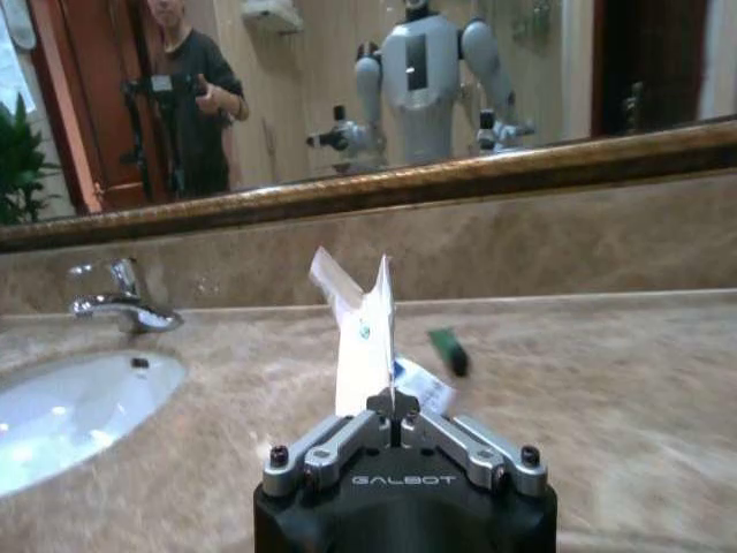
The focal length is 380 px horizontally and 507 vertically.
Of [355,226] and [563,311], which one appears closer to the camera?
[563,311]

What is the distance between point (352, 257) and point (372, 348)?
1.403 feet

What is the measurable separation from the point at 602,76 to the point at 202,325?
1488 mm

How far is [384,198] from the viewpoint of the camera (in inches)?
25.14

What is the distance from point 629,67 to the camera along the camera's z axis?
132.7cm

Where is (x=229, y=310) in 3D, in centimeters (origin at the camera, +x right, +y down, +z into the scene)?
(-29.3, 3.9, 77.3)

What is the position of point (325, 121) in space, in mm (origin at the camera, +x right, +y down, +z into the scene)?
(-334, -892, 2718)

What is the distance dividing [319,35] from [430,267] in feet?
8.619

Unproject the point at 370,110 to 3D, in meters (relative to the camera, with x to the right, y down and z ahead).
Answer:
(-0.004, -0.512, 1.457)

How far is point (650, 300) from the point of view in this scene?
54.2 cm

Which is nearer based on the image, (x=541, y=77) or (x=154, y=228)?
(x=154, y=228)

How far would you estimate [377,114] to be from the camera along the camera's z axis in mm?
1459

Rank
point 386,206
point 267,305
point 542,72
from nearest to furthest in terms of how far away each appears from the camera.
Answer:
1. point 386,206
2. point 267,305
3. point 542,72

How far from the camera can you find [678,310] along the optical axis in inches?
19.94

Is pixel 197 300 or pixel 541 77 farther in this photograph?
pixel 541 77

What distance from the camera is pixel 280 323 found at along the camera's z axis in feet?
2.240

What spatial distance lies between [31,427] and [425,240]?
61.5 centimetres

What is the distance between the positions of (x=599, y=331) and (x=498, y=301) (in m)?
0.156

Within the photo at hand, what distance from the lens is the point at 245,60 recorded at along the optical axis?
2297 mm

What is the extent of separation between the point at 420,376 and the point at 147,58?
2328 millimetres

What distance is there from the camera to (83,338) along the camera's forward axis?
2.509ft

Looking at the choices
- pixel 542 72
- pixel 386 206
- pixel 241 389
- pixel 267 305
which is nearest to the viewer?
pixel 241 389

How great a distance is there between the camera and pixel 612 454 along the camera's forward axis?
1.073ft
